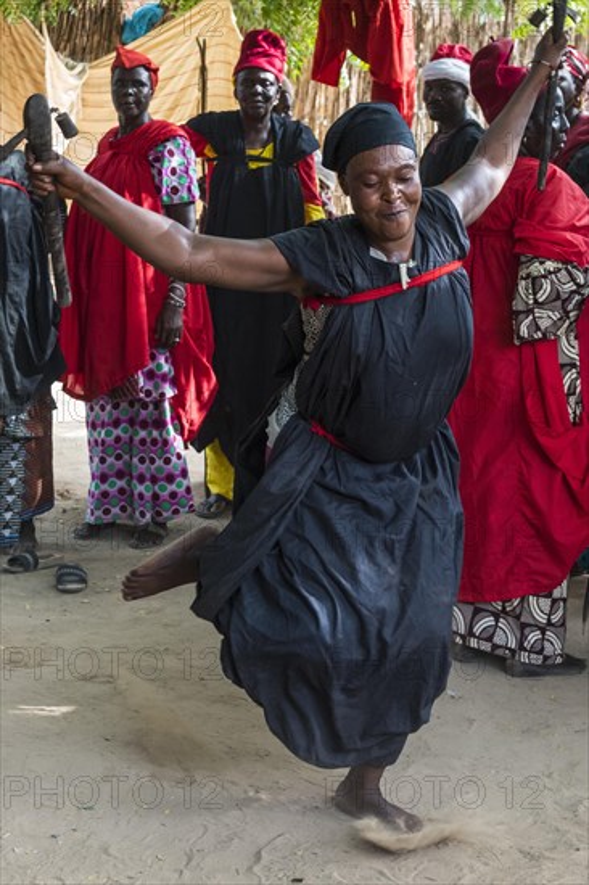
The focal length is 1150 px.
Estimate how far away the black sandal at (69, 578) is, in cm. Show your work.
Endpoints: (54, 578), (88, 578)
Physical size ≈ 14.1 cm
Size in the image = 88 - 54 = 34 px
Depth = focal length · physical size / size in the image = 1150 · 14.1 / 34 = 476.9 cm
